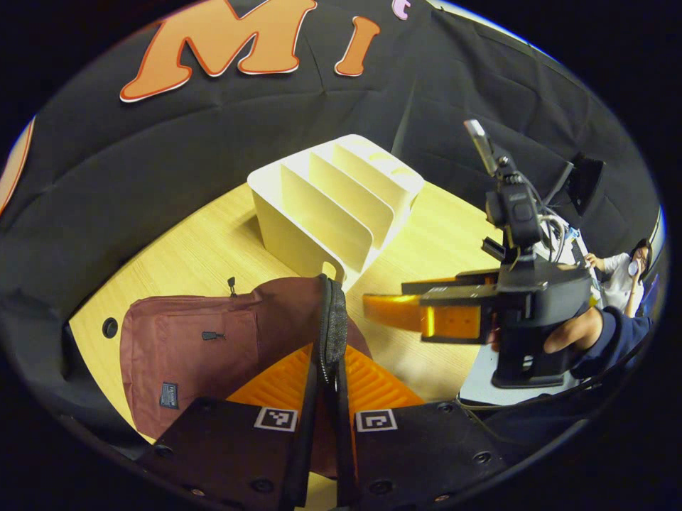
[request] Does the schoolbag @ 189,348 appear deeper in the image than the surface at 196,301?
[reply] No
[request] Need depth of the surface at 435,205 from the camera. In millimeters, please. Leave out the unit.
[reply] 678
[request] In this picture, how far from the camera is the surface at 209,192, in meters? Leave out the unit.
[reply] 0.483
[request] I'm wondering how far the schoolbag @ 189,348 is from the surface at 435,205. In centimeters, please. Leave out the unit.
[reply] 75.2
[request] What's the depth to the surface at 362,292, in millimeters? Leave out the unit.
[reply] 435
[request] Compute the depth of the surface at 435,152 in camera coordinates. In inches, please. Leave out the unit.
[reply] 42.1
